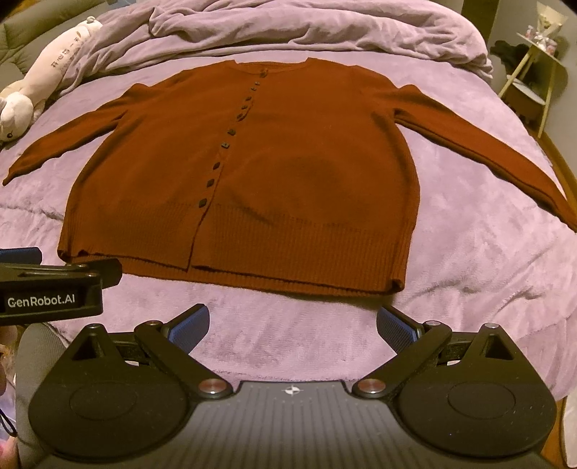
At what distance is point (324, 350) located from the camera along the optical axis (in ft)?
0.749

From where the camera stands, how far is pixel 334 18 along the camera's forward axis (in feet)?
1.731

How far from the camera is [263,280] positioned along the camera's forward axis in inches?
10.05

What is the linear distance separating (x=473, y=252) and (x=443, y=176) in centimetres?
11.8

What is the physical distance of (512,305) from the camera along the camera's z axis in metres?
0.227

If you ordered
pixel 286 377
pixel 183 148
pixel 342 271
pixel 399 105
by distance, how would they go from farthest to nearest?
1. pixel 399 105
2. pixel 183 148
3. pixel 342 271
4. pixel 286 377

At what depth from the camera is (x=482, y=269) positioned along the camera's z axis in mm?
242

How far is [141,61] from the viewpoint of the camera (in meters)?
0.579

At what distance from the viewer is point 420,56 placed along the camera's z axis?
56.7 cm

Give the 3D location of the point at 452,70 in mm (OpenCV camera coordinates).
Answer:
(454, -491, 546)

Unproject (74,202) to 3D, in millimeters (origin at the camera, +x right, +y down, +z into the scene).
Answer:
(-316, -59, 288)

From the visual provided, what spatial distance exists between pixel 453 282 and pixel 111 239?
1.280ft

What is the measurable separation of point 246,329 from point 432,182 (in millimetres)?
280

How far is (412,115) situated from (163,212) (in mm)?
393

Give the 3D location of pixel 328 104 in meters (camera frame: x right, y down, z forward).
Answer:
(0.057, -0.228, 0.396)

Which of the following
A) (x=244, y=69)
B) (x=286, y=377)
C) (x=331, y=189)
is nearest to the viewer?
(x=286, y=377)

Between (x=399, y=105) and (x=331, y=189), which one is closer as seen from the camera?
(x=331, y=189)

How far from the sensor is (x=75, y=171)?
1.118ft

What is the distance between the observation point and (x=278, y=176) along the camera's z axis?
0.983 feet

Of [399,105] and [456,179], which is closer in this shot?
[456,179]

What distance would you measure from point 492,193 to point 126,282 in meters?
0.476

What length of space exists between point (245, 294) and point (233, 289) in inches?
0.51

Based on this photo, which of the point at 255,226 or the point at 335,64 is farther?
the point at 335,64
